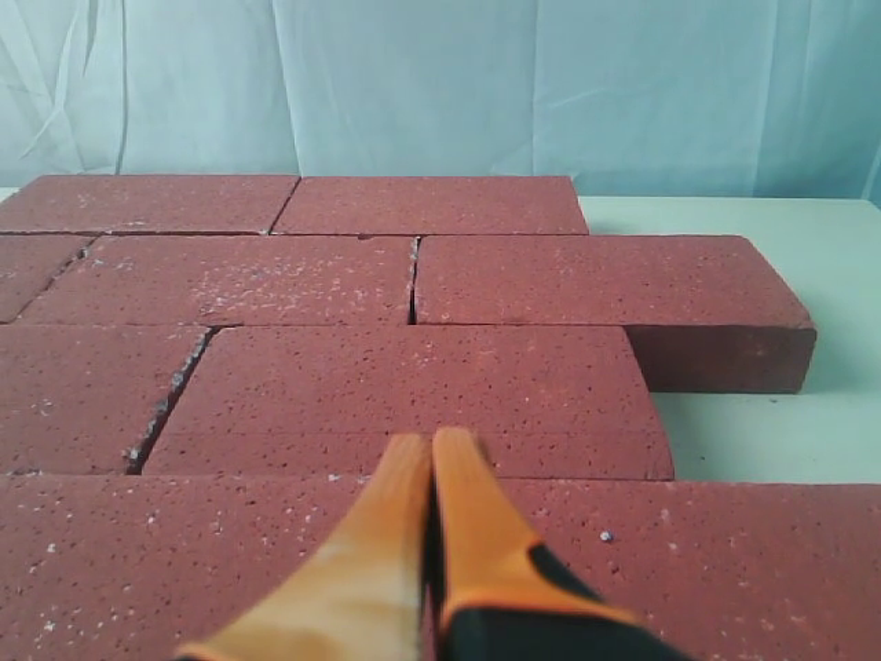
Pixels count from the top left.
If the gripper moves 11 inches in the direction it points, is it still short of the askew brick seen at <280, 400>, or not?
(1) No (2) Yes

(1) No

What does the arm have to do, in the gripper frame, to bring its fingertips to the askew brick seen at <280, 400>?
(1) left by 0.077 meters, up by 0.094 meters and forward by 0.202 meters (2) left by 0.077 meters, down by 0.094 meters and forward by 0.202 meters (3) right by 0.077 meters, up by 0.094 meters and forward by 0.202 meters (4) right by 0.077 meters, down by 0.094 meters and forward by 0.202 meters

(2) left by 0.077 meters, down by 0.094 meters and forward by 0.202 meters

